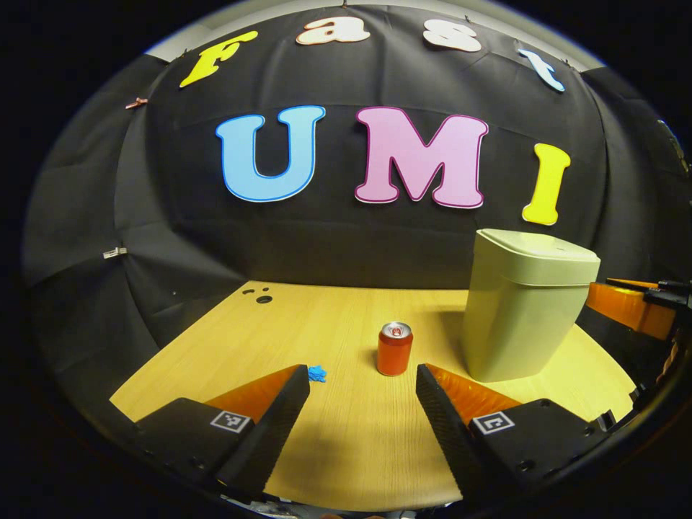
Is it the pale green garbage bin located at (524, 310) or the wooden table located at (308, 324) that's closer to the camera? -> The nearer one is the pale green garbage bin.
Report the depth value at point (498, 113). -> It's about 42.1 cm away.
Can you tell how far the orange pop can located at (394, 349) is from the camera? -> 36.4 cm.
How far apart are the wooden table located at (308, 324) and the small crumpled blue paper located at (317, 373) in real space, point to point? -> 21.4 cm or so.
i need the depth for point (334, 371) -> 41.6 cm.
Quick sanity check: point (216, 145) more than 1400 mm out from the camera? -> nope
